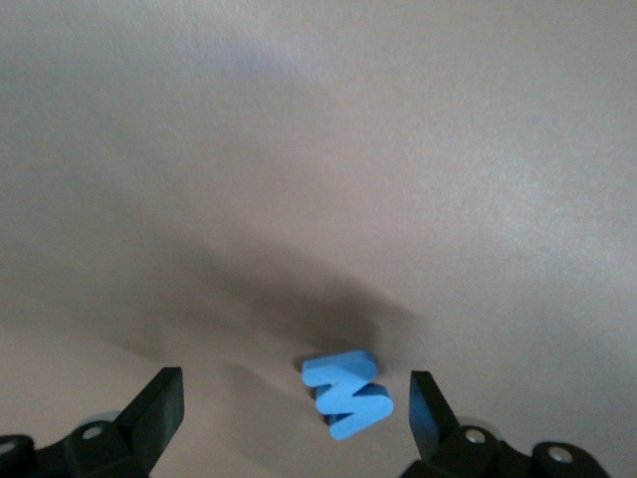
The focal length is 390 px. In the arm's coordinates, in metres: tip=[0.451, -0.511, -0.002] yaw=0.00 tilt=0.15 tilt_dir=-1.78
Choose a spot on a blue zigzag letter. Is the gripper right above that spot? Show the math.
Blue zigzag letter: pixel (347, 393)
Spot straight below the gripper: (298, 379)
Gap right in the picture ≈ 0.021 m
Gap up in the picture ≈ -0.002 m
Picture right, in the arm's axes = (cos(yaw), sin(yaw)) = (cos(0.00), sin(0.00)) = (1.000, 0.000)
Picture up, in the arm's axes = (-sin(yaw), cos(yaw)) = (0.000, 1.000)
Move = gap right × picture right + gap up × picture up = 0.021 × (1.000, 0.000) + (-0.002) × (0.000, 1.000) = (0.021, -0.002) m
New position = tip + move = (0.451, -0.511) + (0.021, -0.002) = (0.472, -0.513) m
Length of the move = √(0.021² + (-0.002)²) = 0.021 m
Lined up (within 0.02 m)? 0.021 ≥ 0.02, so no
